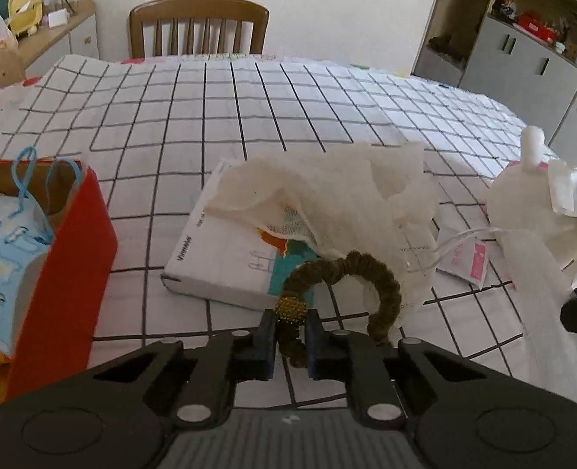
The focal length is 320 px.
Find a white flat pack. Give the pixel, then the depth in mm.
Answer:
(223, 264), 183 mm

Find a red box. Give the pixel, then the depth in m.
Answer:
(75, 254), 0.143 m

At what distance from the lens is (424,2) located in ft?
3.36

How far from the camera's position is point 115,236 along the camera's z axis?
20.3 centimetres

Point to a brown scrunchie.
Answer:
[379, 285]

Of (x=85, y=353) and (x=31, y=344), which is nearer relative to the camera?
(x=31, y=344)

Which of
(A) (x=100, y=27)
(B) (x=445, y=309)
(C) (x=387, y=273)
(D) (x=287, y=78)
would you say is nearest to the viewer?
(C) (x=387, y=273)

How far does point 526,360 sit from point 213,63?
0.53 metres

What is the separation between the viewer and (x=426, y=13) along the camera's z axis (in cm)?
106.9

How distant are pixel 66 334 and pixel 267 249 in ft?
0.41

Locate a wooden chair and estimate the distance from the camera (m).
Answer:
(199, 24), 0.896 m

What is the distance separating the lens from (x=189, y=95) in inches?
14.17

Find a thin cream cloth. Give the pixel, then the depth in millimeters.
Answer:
(336, 193), 197 millimeters

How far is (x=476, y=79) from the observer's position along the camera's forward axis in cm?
211.6

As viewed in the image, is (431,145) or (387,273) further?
(431,145)

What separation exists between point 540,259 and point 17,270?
0.28 metres

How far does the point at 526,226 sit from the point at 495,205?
42 mm

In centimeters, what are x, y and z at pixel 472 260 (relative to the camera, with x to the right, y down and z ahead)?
(15.1, 2.1, 23.5)

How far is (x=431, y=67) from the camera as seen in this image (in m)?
2.58

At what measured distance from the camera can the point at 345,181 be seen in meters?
0.21

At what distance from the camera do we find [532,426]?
44mm

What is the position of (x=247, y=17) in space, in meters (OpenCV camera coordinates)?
(-0.129, -0.678, 0.843)
